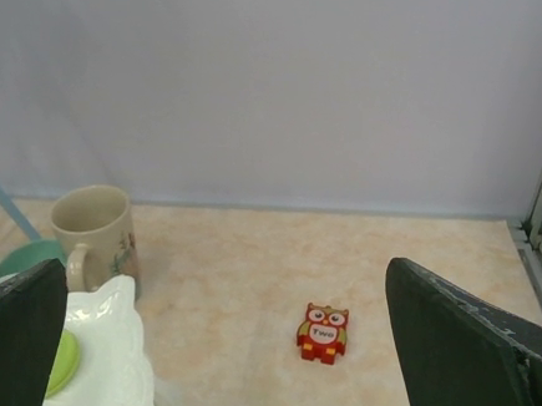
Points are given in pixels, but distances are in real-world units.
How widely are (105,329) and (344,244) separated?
1.632ft

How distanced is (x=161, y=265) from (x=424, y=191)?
40.0 centimetres

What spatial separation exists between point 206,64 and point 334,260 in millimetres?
319

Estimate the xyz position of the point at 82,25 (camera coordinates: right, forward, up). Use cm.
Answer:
(-25.7, 71.5, 24.2)

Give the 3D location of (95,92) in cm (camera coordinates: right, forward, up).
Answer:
(-25.8, 77.1, 16.1)

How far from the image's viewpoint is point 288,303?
672mm

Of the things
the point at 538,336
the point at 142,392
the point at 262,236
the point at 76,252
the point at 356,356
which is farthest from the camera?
the point at 262,236

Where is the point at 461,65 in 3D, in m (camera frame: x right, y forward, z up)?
(0.244, 0.703, 0.177)

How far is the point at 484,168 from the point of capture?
0.785 meters

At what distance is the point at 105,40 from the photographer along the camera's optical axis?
0.724 metres

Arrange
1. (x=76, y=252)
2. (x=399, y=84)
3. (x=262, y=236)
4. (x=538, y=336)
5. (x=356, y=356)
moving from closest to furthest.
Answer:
1. (x=538, y=336)
2. (x=76, y=252)
3. (x=356, y=356)
4. (x=399, y=84)
5. (x=262, y=236)

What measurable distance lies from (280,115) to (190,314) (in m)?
0.304

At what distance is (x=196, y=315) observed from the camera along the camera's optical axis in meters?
0.656

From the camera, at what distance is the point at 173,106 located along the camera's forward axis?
2.532 feet

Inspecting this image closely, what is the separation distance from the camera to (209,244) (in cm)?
76.2

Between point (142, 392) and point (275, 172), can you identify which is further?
point (275, 172)

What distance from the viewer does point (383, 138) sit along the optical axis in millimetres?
772

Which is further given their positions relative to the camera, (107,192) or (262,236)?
(262,236)

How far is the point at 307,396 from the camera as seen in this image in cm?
56.5

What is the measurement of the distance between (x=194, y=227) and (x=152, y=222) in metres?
0.068

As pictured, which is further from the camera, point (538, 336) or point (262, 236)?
point (262, 236)

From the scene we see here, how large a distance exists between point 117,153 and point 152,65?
163 mm

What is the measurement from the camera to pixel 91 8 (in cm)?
69.8
